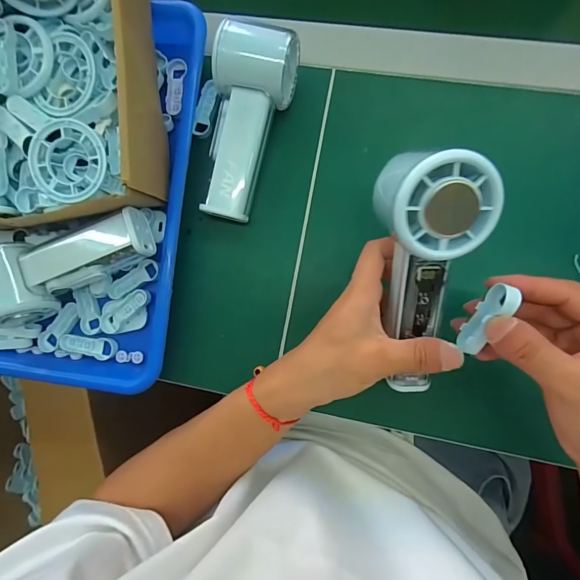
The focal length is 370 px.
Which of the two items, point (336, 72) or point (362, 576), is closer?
point (362, 576)

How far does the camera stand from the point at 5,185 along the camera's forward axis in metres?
0.285

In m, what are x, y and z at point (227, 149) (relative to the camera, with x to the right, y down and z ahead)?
(-0.050, -0.112, 0.295)

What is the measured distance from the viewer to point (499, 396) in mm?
295

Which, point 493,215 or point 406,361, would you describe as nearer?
point 493,215

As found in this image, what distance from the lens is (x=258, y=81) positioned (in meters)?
0.288

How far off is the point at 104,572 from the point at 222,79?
325 millimetres

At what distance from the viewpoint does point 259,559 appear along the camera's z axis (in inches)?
7.54

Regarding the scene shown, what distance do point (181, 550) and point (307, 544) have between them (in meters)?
0.069

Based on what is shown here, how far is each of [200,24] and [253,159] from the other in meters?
0.125

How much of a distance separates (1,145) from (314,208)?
244 mm

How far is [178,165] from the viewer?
0.302m

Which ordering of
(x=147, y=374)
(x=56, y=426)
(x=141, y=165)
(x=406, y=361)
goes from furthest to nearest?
(x=56, y=426), (x=147, y=374), (x=141, y=165), (x=406, y=361)

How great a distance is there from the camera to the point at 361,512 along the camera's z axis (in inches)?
9.71

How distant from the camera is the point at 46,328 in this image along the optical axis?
0.332m

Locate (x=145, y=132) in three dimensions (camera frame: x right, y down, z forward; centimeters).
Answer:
(-10.9, -11.9, 27.8)

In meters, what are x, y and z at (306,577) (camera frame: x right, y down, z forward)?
(0.009, 0.149, 0.191)

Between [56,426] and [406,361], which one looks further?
[56,426]

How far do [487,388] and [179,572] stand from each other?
25.2 cm

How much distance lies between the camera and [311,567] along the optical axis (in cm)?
19.8

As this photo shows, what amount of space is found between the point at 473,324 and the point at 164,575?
21.5cm

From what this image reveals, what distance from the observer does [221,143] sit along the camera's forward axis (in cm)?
29.4

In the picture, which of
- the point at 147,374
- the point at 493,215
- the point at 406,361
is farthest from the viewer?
the point at 147,374
